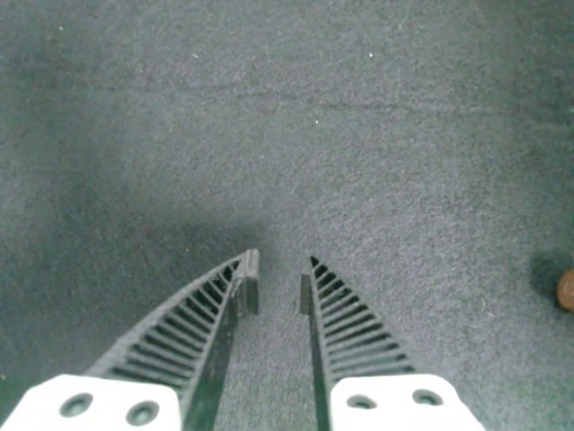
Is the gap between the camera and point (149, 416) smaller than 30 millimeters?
no
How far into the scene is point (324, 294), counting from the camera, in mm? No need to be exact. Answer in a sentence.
Measured from the camera, point (324, 294) is 106 millimeters away.
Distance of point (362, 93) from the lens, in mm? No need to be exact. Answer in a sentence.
Point (362, 93) sits 159 millimeters from the camera.
